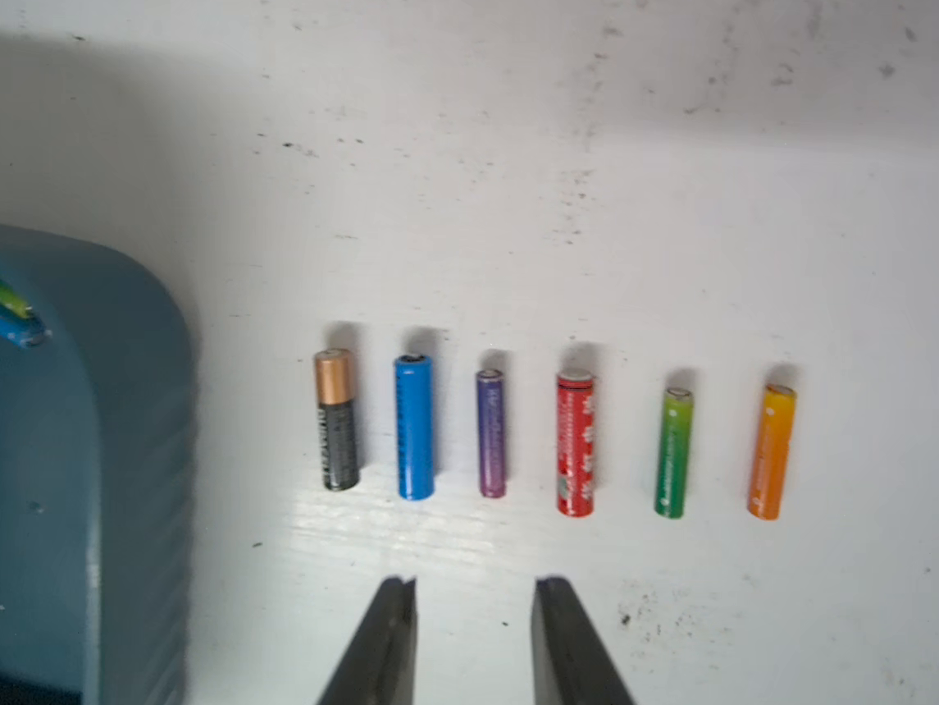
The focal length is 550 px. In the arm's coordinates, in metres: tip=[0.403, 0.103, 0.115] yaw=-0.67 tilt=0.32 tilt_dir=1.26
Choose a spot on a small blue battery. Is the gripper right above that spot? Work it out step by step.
Small blue battery: pixel (412, 367)
Spot straight below the gripper: (495, 399)
Error right in the image ≈ -0.029 m
Error up in the image ≈ 0.010 m
Image right, in the arm's axes = (cos(yaw), sin(yaw)) = (cos(-0.67), sin(-0.67)) = (0.784, -0.621)
Image up, in the arm's axes = (-sin(yaw), cos(yaw)) = (0.621, 0.784)
Move = error right × image right + error up × image up = -0.029 × (0.784, -0.621) + 0.010 × (0.621, 0.784) = (-0.017, 0.026) m
Goal = tip + move = (0.403, 0.103) + (-0.017, 0.026) = (0.386, 0.129) m
Length of the move = √((-0.017)² + 0.026²) = 0.031 m
Lined up (within 0.02 m)? 0.031 ≥ 0.02, so no
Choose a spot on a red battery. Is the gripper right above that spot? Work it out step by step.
Red battery: pixel (576, 384)
Spot straight below the gripper: (495, 399)
Error right in the image ≈ 0.027 m
Error up in the image ≈ 0.008 m
Image right, in the arm's axes = (cos(yaw), sin(yaw)) = (cos(-0.67), sin(-0.67)) = (0.784, -0.621)
Image up, in the arm's axes = (-sin(yaw), cos(yaw)) = (0.621, 0.784)
Move = error right × image right + error up × image up = 0.027 × (0.784, -0.621) + 0.008 × (0.621, 0.784) = (0.026, -0.010) m
Goal = tip + move = (0.403, 0.103) + (0.026, -0.010) = (0.429, 0.093) m
Length of the move = √(0.026² + (-0.010)²) = 0.028 m
Lined up (within 0.02 m)? 0.028 ≥ 0.02, so no
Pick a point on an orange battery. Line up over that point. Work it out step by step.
Orange battery: pixel (779, 405)
Spot straight below the gripper: (495, 399)
Error right in the image ≈ 0.095 m
Error up in the image ≈ 0.003 m
Image right, in the arm's axes = (cos(yaw), sin(yaw)) = (cos(-0.67), sin(-0.67)) = (0.784, -0.621)
Image up, in the arm's axes = (-sin(yaw), cos(yaw)) = (0.621, 0.784)
Move = error right × image right + error up × image up = 0.095 × (0.784, -0.621) + 0.003 × (0.621, 0.784) = (0.076, -0.057) m
Goal = tip + move = (0.403, 0.103) + (0.076, -0.057) = (0.479, 0.046) m
Length of the move = √(0.076² + (-0.057)²) = 0.095 m
Lined up already (within 0.02 m)? 0.095 ≥ 0.02, so no
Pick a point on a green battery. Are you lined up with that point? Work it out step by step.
Green battery: pixel (681, 401)
Spot straight below the gripper: (495, 399)
Error right in the image ≈ 0.063 m
Error up in the image ≈ 0.003 m
Image right, in the arm's axes = (cos(yaw), sin(yaw)) = (cos(-0.67), sin(-0.67)) = (0.784, -0.621)
Image up, in the arm's axes = (-sin(yaw), cos(yaw)) = (0.621, 0.784)
Move = error right × image right + error up × image up = 0.063 × (0.784, -0.621) + 0.003 × (0.621, 0.784) = (0.051, -0.037) m
Goal = tip + move = (0.403, 0.103) + (0.051, -0.037) = (0.454, 0.066) m
Length of the move = √(0.051² + (-0.037)²) = 0.063 m
Lined up (within 0.02 m)? 0.063 ≥ 0.02, so no
